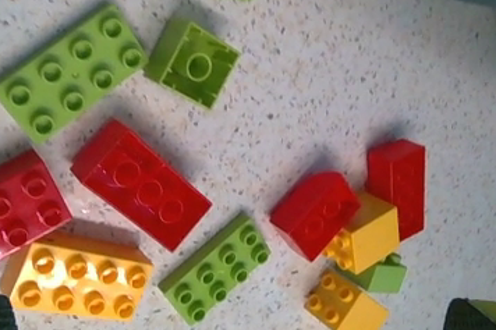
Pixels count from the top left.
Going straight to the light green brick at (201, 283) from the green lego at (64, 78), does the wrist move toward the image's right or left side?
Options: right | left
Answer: right
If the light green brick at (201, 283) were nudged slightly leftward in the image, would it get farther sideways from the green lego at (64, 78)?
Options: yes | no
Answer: no
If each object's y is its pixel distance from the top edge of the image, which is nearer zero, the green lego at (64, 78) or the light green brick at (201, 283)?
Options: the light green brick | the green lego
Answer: the green lego
